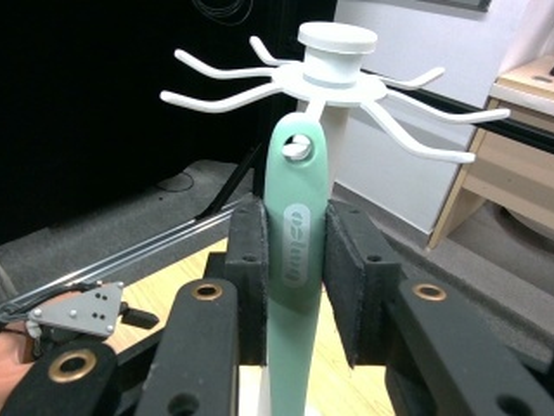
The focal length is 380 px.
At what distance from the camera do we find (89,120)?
1266 mm

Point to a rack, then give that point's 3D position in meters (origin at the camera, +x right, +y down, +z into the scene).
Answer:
(329, 78), at (0.018, -0.044, 0.128)

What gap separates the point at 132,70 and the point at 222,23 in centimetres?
38.5

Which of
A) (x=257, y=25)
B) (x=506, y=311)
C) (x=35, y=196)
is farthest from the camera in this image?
(x=257, y=25)

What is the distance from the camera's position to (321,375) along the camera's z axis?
1.587 ft

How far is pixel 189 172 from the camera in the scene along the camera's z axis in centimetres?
195.4

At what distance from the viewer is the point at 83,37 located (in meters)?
1.117

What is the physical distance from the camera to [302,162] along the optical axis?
0.315ft

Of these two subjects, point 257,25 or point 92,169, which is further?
point 257,25

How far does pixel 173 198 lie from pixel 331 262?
5.707 feet

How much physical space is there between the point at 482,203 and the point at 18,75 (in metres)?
1.958

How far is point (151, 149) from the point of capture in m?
1.533

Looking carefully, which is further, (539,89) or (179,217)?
(179,217)

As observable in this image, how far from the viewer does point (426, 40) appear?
52.15 inches

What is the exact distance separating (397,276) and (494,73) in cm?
139.2

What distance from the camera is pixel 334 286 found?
3.75 inches

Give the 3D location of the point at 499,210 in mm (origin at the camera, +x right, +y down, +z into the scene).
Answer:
(1099, 13, 1895)

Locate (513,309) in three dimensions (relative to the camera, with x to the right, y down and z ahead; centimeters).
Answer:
(85.1, 36.5, 138.0)
